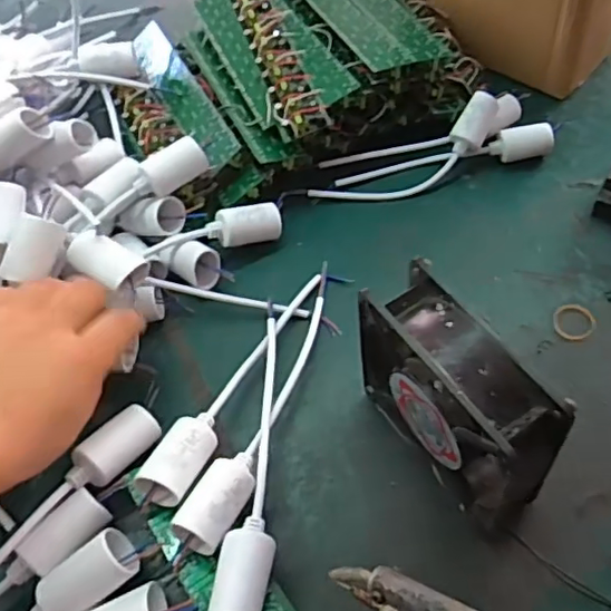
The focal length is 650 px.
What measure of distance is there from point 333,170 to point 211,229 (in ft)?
0.412

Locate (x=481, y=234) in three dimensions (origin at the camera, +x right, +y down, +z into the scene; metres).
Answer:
(0.143, -0.058, 0.502)

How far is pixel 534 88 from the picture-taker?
0.589 metres

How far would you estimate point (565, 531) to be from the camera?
0.374 metres

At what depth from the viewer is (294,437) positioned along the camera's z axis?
0.428 meters

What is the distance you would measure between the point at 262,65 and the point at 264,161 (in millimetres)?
90

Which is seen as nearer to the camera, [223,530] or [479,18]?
[223,530]

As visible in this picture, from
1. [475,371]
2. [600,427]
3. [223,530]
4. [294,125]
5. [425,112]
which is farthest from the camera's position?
[425,112]

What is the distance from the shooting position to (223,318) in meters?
0.477

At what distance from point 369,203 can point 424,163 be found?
2.28 inches

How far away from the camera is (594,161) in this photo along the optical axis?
0.531 m

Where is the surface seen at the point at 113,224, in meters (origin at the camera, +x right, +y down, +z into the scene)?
(-0.139, -0.063, 0.511)

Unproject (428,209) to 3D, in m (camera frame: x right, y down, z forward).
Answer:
(0.105, -0.082, 0.527)

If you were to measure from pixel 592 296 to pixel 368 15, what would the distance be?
0.312 meters

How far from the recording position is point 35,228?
434mm

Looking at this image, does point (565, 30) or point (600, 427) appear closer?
point (600, 427)

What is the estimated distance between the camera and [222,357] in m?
0.453

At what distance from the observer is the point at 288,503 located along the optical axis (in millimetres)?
403

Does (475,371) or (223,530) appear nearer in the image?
(475,371)

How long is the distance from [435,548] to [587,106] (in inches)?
16.96

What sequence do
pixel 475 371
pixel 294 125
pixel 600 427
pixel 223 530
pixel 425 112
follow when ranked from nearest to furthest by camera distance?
pixel 475 371, pixel 223 530, pixel 600 427, pixel 294 125, pixel 425 112

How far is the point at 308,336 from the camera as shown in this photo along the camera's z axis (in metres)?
0.456

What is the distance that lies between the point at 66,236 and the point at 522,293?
315 mm
